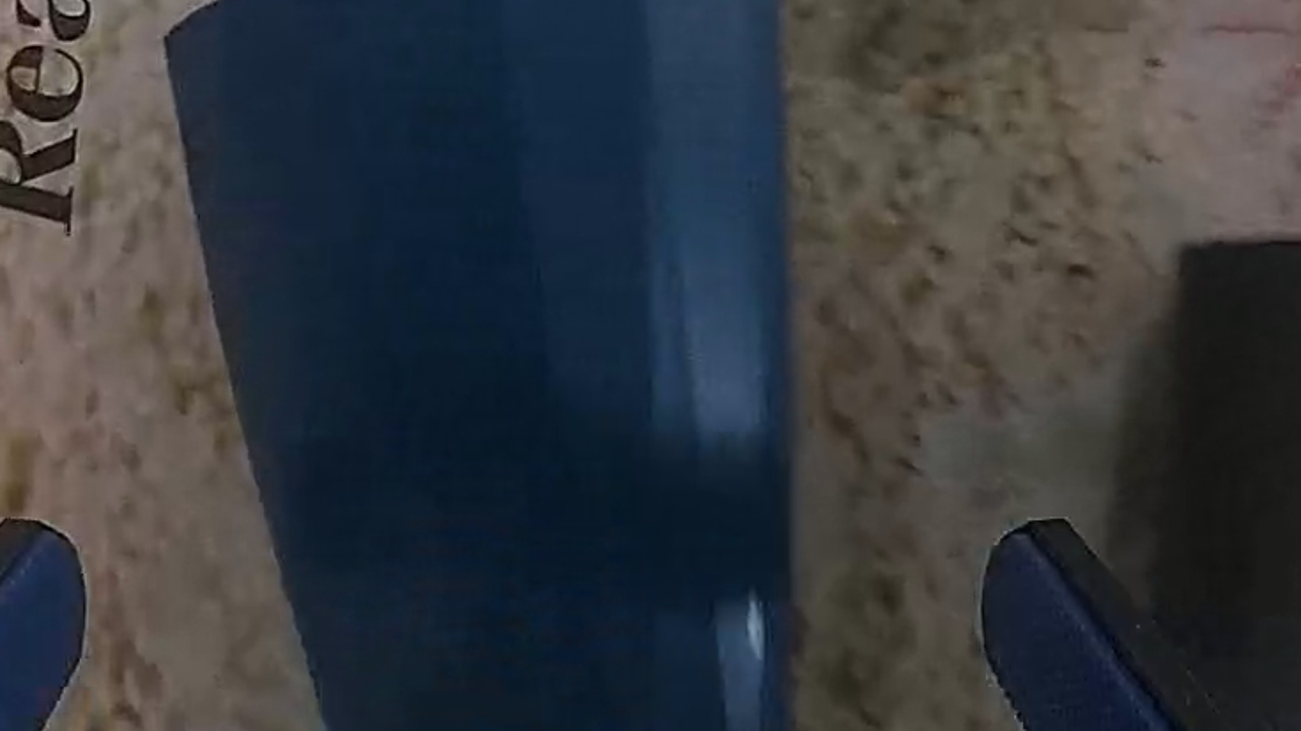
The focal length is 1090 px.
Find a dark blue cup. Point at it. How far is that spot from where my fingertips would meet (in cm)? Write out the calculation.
Where the fingertips would meet: pixel (550, 504), depth ≈ 13.1 cm
Dark blue cup: pixel (482, 174), depth ≈ 10.1 cm
Ahead = object depth - fingertip depth = 10.1 - 13.1 = -3.0 cm
Right of the fingertips ≈ -0.6 cm
Down from the fingertips ≈ -3.9 cm
Straight-line distance = √(ahead² + right² + down²) = √((-3.0)² + (-0.6)² + (-3.9)²) = 5.0 cm
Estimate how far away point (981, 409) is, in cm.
17.5
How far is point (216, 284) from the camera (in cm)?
11.7
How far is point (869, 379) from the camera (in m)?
0.17
